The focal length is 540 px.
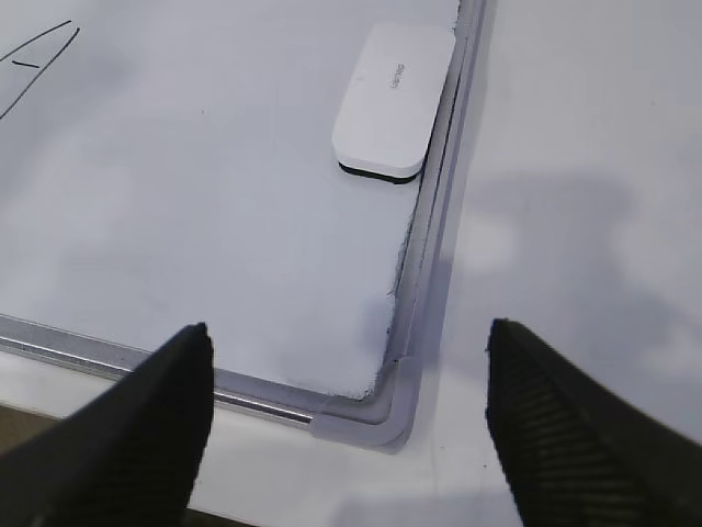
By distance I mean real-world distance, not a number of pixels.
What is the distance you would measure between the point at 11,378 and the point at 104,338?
0.177ft

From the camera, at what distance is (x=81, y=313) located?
0.312 meters

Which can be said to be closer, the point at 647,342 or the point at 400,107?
the point at 647,342

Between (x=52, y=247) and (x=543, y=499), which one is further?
(x=52, y=247)

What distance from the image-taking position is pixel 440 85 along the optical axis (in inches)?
14.29

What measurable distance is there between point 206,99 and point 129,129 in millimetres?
58

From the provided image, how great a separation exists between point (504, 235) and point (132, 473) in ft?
0.986

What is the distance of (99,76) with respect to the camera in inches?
16.19

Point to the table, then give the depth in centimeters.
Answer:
(570, 243), 34.4 centimeters

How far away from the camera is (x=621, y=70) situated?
0.420 m

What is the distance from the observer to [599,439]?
7.6 cm

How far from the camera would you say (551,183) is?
367mm

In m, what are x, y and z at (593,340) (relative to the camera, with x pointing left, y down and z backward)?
(-0.138, 0.056, -0.312)

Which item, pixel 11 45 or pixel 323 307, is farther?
pixel 11 45

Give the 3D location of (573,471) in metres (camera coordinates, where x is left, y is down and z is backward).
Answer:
(-0.033, 0.034, -0.081)

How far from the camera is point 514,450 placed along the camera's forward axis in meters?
0.105

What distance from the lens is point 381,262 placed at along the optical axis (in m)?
0.328

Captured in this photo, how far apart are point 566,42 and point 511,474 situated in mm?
414
